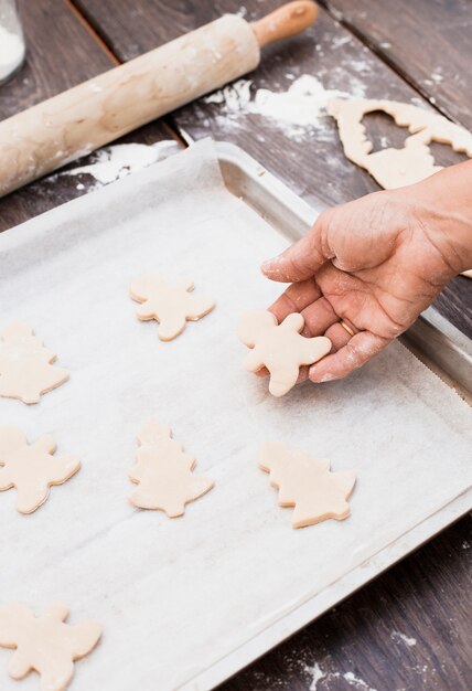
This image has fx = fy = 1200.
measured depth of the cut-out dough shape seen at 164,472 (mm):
823
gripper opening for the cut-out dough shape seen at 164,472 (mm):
67
